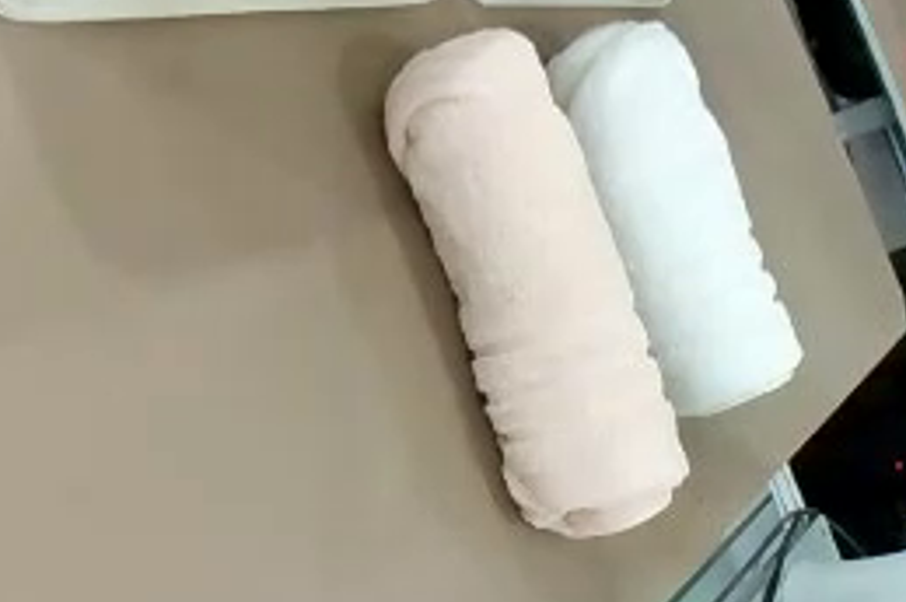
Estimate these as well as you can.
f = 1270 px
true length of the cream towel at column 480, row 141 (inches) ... 8.4
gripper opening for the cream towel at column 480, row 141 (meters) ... 0.069
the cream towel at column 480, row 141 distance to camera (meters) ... 0.506
